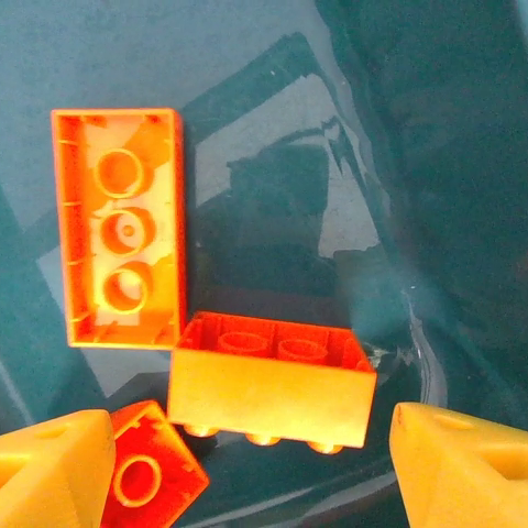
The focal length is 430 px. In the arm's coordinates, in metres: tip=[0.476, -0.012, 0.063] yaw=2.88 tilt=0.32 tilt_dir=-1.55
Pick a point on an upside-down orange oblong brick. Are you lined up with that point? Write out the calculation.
Upside-down orange oblong brick: at (122, 226)
Where the gripper would land: (255, 407)
Gap right in the image ≈ -0.037 m
Gap up in the image ≈ 0.043 m
Image right, in the arm's axes = (cos(yaw), sin(yaw)) = (cos(2.88), sin(2.88)) = (-0.966, 0.259)
Image up, in the arm's axes = (-sin(yaw), cos(yaw)) = (-0.259, -0.966)
Move = gap right × image right + gap up × image up = -0.037 × (-0.966, 0.259) + 0.043 × (-0.259, -0.966) = (0.025, -0.051) m
New position = tip + move = (0.476, -0.012) + (0.025, -0.051) = (0.501, -0.063) m
Length of the move = √(0.025² + (-0.051)²) = 0.057 m
Lined up (within 0.02 m)? 0.057 ≥ 0.02, so no
